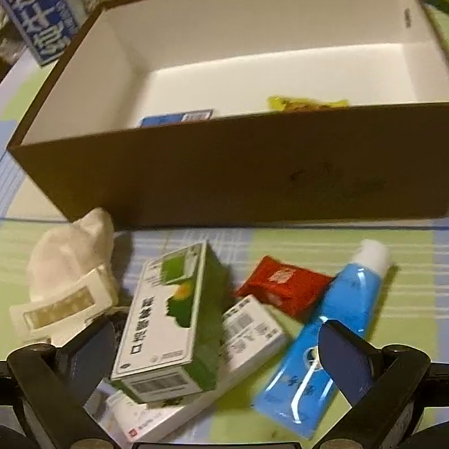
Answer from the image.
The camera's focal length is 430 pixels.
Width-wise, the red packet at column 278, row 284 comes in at 3.2 cm.
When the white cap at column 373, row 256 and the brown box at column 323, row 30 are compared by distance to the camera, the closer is the white cap.
